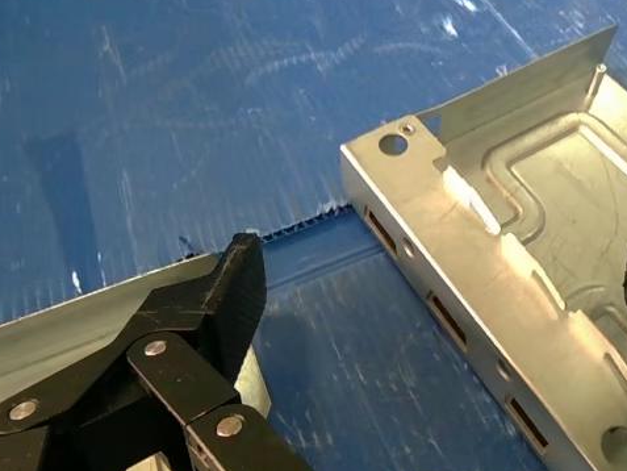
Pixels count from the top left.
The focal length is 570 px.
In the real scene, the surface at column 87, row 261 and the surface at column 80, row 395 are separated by 3 inches, point to point.
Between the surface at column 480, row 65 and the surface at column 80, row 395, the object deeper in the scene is the surface at column 480, row 65.
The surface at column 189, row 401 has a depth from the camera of 4 inches.
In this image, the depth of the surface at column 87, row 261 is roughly 7 inches.
